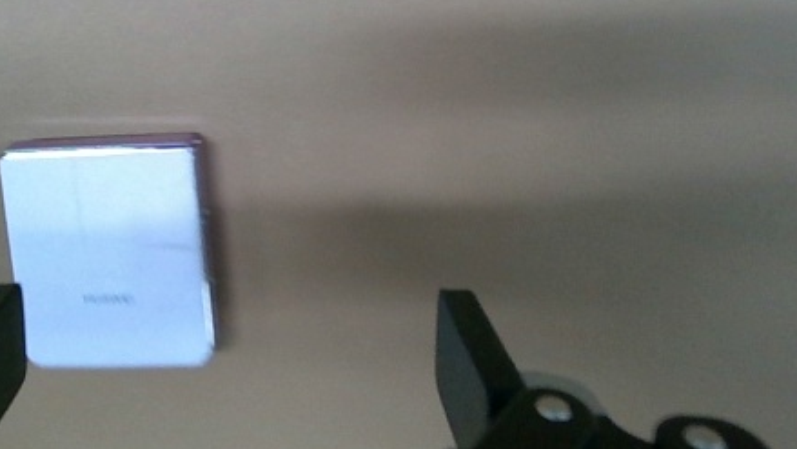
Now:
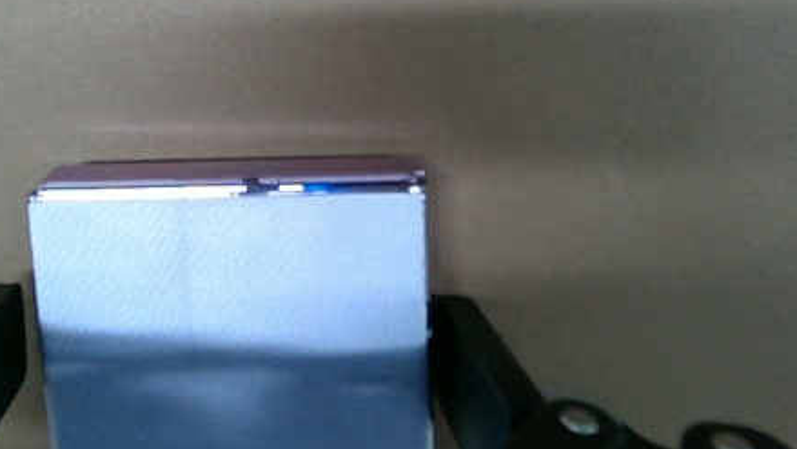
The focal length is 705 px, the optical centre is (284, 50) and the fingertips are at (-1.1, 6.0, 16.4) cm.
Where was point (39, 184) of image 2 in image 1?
[6, 150]
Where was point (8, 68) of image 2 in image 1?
[7, 73]
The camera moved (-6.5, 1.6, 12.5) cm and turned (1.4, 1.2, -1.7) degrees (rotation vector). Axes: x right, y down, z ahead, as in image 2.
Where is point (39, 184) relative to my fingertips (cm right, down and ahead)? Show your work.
Match in image 1: (6, 150)
Lens distortion: small
Corrected for the turn = (6, 150) rotated by (-1.4, -1.2, 1.7) degrees = (-15, 160)
Parallax in x = -15 - 39 = -54 px
Pixels from centre = -15 - 284 = -299 px
Depth = (focal length · move right - pixels from centre · move ahead) / parallax = (705 · (-6.5) - (-299) · 12.5) / (-54) = (-4582.5 - (-3737.5)) / (-54) = -845 / (-54) = 15.6 cm
Right of the camera = (x - centre x) · depth / focal length = (39 - 284) · 15.6 / 705 = -5.4 cm
Down from the camera = (y - centre y) · depth / focal length = (184 - 50) · 15.6 / 705 = 3.0 cm
Offset = (right, down, depth) - fingertips = (-5.4, 3.0, 15.6) - (-1.1, 6.0, 16.4) = (-4.3, -3.0, -0.8) cm
If I closed now, would that point be between the fingertips? no
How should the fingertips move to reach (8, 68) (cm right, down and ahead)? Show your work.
Match in image 1: (7, 73)
Lens distortion: too large to triangulate
Estimated depth ≈ 14.6 cm
Right of the camera = (x - centre x) · depth / focal length = (8 - 284) · 14.6 / 705 = -5.7 cm
Down from the camera = (y - centre y) · depth / focal length = (68 - 50) · 14.6 / 705 = 0.4 cm
Offset = (right, down, depth) - fingertips = (-5.7, 0.4, 14.6) - (-1.1, 6.0, 16.4) = (-4.6, -5.6, -1.8) cm
If I closed now, would that point be between the fingertips? no
